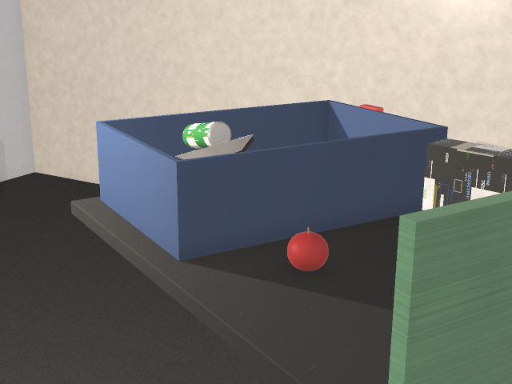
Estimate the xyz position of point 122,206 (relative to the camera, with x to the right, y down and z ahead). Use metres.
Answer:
(-0.265, 0.029, 1.374)

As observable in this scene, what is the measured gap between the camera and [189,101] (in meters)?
4.457

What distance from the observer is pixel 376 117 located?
62.12 inches

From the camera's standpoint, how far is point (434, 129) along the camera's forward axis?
139.0cm

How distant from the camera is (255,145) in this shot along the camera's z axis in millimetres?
1646

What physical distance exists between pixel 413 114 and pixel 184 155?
2.607m

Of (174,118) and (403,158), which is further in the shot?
(174,118)

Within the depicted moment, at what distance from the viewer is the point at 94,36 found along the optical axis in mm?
4723

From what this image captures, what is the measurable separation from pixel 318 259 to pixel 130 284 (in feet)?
7.822

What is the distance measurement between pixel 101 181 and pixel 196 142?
221 mm

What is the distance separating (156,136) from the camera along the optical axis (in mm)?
1509

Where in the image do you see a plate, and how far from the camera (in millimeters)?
(218,149), 1326 millimeters

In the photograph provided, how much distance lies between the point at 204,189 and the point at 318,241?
0.209 metres

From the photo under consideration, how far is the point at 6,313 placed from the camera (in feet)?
9.987

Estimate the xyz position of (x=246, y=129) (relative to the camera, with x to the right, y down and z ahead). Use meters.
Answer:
(-0.023, -0.146, 1.621)

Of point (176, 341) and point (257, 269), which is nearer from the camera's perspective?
point (257, 269)

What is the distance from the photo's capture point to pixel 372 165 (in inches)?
52.29

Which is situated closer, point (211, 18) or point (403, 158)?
point (403, 158)
